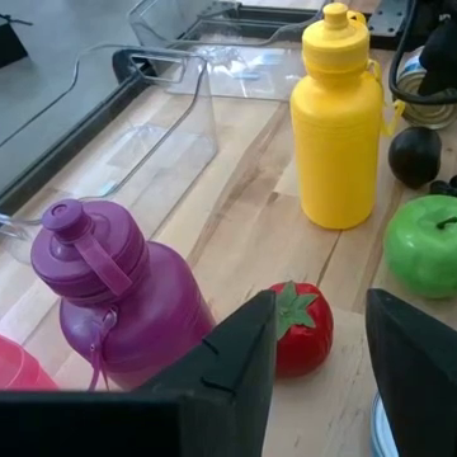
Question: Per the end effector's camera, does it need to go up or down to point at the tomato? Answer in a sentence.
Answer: I'd say down.

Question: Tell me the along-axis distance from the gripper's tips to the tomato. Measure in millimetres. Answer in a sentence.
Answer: The tomato is 139 mm ahead.

